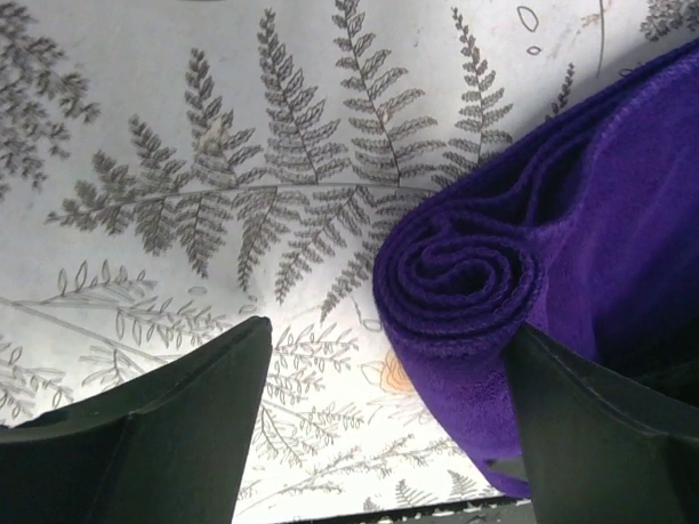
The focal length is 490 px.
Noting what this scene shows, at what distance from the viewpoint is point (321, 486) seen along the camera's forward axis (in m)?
0.234

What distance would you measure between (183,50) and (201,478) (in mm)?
90

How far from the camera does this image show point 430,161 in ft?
0.474

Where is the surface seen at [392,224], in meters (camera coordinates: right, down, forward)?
(0.014, -0.012, 0.155)

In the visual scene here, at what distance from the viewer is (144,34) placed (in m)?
0.107

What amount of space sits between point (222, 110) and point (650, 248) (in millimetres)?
160

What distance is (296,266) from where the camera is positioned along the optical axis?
0.153 metres

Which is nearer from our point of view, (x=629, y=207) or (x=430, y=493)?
(x=629, y=207)

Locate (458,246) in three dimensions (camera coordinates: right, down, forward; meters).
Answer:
(0.032, -0.005, 0.139)

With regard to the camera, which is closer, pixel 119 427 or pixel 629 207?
pixel 119 427

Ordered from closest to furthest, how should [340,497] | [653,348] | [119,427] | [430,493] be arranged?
[119,427]
[653,348]
[340,497]
[430,493]

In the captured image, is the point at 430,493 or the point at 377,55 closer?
the point at 377,55

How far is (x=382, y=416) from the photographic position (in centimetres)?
21.5

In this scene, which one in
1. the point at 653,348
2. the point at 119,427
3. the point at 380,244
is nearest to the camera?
the point at 119,427

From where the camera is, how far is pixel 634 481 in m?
0.066

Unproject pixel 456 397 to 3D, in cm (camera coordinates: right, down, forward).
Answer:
(3.4, 4.3, 15.3)

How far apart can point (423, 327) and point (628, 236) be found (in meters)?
0.091

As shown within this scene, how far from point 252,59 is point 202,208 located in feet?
0.133

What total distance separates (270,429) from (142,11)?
150mm

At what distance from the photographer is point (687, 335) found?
191 mm

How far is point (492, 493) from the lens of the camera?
30.2 centimetres

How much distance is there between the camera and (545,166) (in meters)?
0.140
